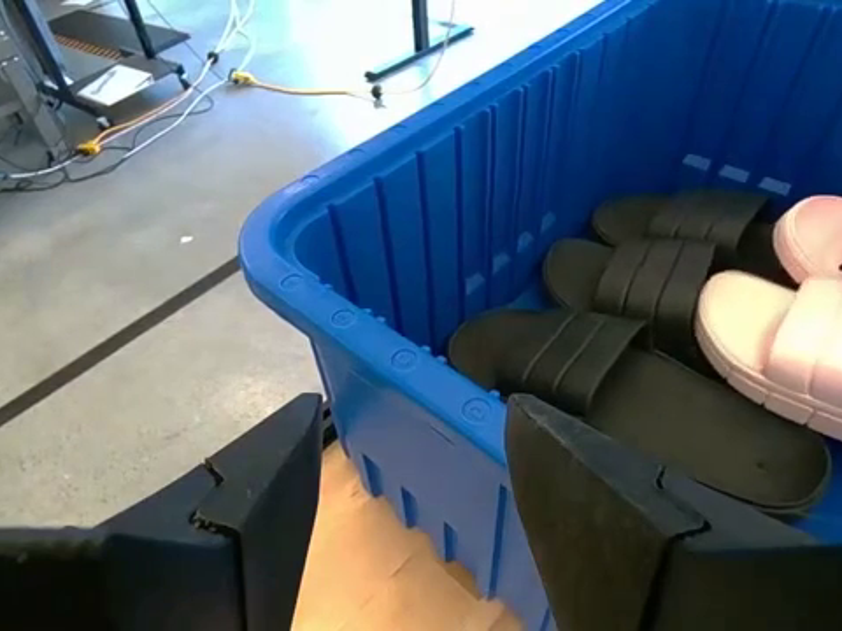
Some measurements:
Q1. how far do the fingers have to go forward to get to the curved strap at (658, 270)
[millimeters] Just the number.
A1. 297

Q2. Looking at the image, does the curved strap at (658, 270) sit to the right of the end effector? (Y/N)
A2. Y.

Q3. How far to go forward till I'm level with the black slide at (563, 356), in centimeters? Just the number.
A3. 22.9

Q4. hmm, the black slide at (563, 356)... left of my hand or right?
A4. right

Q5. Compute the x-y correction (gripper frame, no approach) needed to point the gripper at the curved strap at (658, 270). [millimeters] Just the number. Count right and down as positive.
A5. [199, 49]

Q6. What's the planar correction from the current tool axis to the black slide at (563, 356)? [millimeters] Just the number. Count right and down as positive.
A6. [113, 86]

